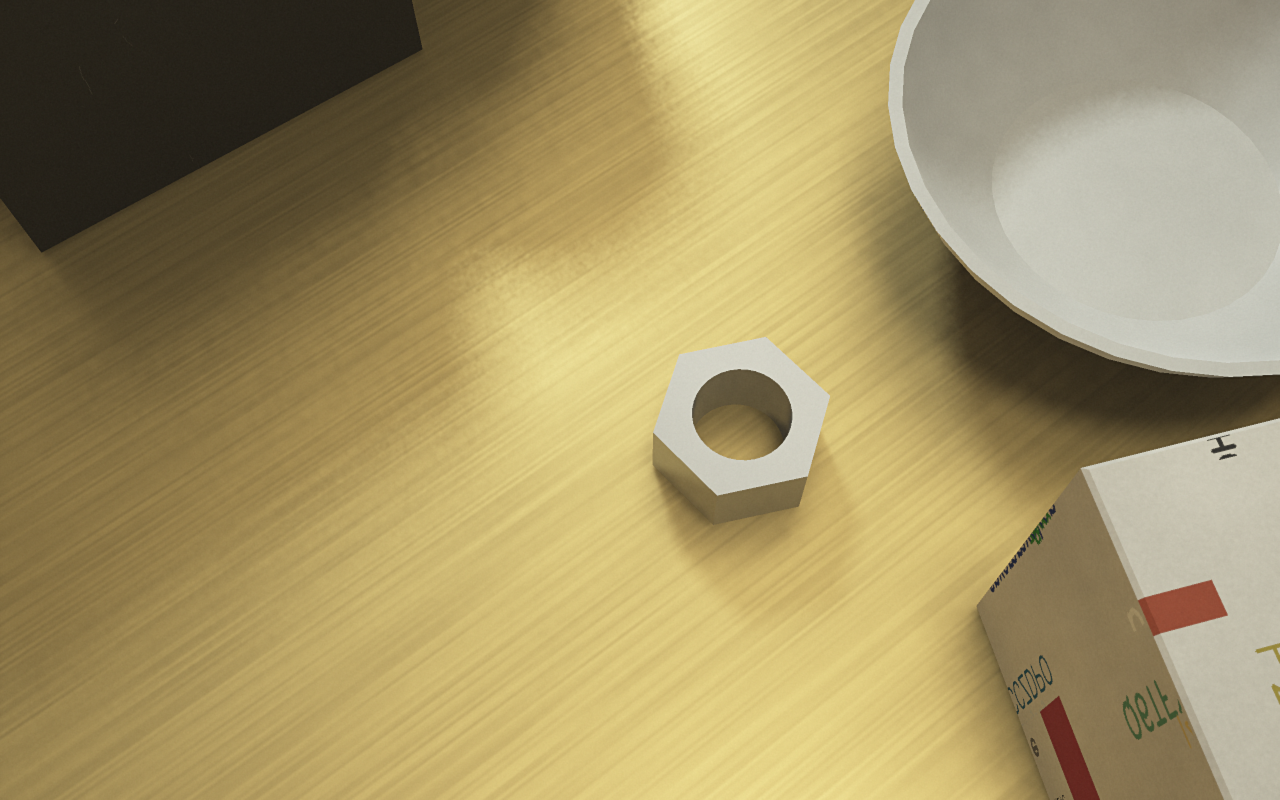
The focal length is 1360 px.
How much is the width of the nut? [cm] Maybe 3.2 cm.
How far is the nut from me, looking through this camera? [cm] About 28.6 cm from the camera.
